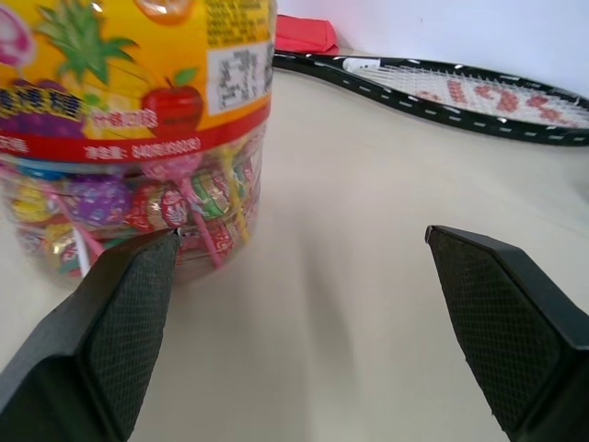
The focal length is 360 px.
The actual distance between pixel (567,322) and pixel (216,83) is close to 102 mm.
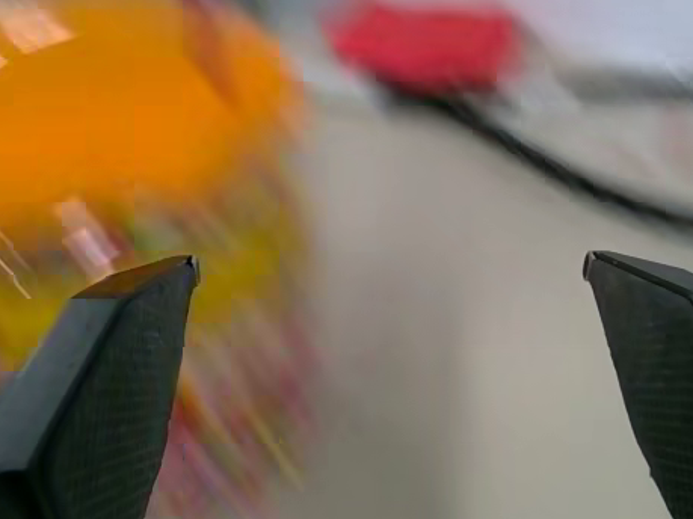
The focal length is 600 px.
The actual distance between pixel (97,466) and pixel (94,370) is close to 11 mm.
